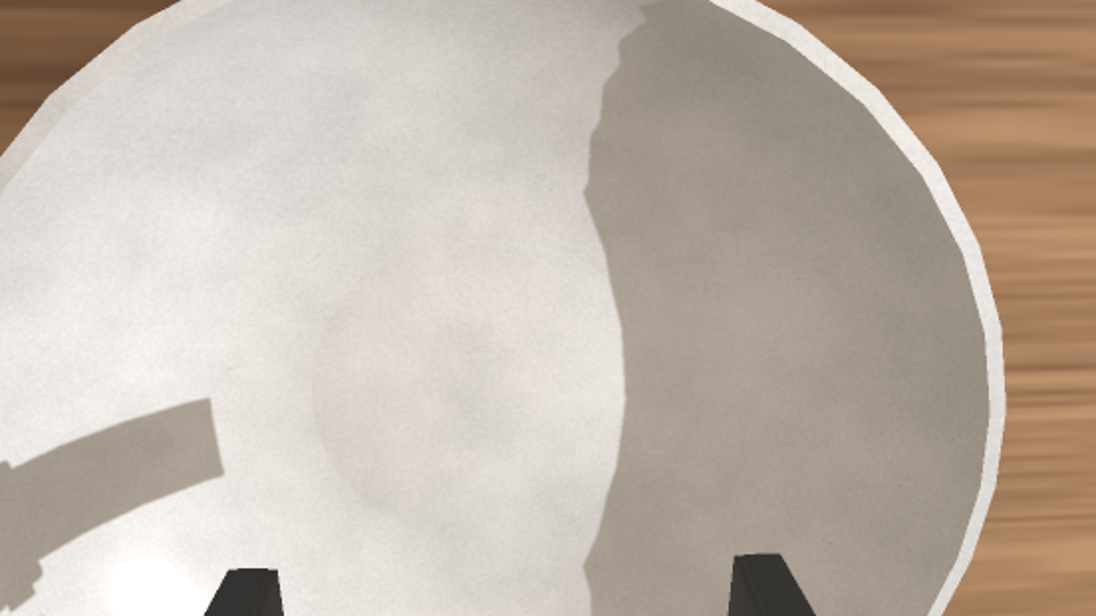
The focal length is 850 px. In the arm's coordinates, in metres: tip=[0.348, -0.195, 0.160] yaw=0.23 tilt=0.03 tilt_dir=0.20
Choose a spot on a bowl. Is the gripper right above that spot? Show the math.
Bowl: at (461, 366)
Where the gripper would land: (498, 405)
Error right in the image ≈ -0.008 m
Error up in the image ≈ 0.010 m
Image right, in the arm's axes = (cos(yaw), sin(yaw)) = (cos(0.23), sin(0.23)) = (0.974, 0.228)
Image up, in the arm's axes = (-sin(yaw), cos(yaw)) = (-0.228, 0.974)
Move = error right · image right + error up · image up = -0.008 · (0.974, 0.228) + 0.010 · (-0.228, 0.974) = (-0.010, 0.008) m
Goal = tip + move = (0.348, -0.195) + (-0.010, 0.008) = (0.338, -0.187) m
Distance to move = √((-0.010)² + 0.008²) = 0.013 m
Lined up (within 0.02 m)? 0.013 < 0.02, so yes
